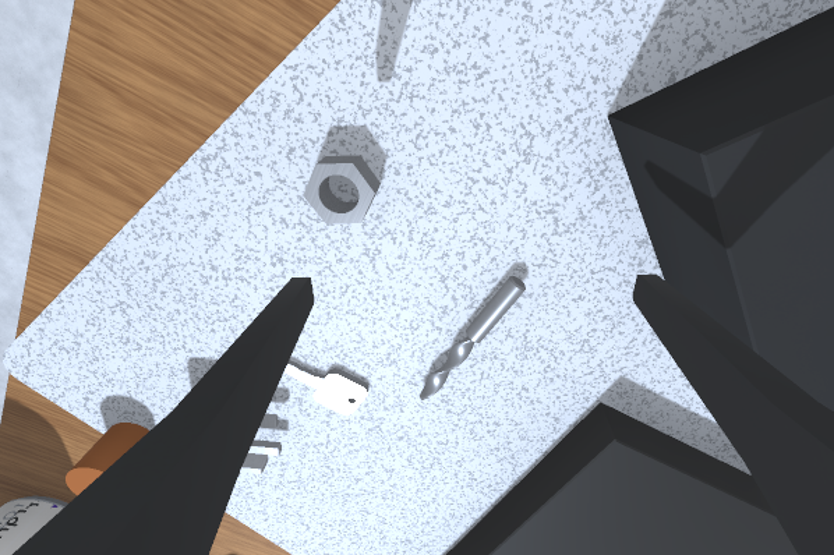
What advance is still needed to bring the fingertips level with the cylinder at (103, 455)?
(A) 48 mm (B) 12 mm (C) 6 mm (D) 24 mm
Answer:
(A) 48 mm
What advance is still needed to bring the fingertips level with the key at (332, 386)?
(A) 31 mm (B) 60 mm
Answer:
(B) 60 mm
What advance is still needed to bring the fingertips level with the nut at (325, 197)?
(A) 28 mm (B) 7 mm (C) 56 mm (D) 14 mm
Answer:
(C) 56 mm
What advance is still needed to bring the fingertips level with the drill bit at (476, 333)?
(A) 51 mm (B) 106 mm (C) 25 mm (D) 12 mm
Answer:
(A) 51 mm
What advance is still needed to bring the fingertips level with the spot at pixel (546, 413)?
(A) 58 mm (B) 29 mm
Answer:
(A) 58 mm
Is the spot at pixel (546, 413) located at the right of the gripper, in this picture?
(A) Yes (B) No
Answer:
(A) Yes
